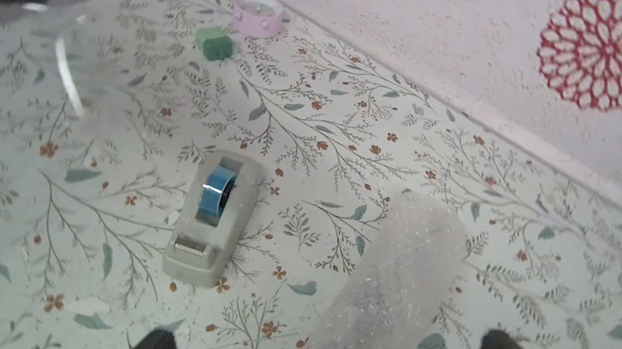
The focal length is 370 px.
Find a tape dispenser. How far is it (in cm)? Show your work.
Pixel: (218, 207)
Endpoints: (184, 207), (242, 230)
Size in pixels = sqrt((242 - 184)^2 + (230 - 207)^2) = 62 px
Actual size: about 5.8 cm
Depth = focal length * actual size / size in pixels = 370 * 5.8 / 62 = 34.6 cm
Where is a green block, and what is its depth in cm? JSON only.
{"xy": [211, 38], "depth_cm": 55.5}
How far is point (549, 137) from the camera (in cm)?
60.7
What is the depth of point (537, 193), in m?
0.530
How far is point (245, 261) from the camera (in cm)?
37.0
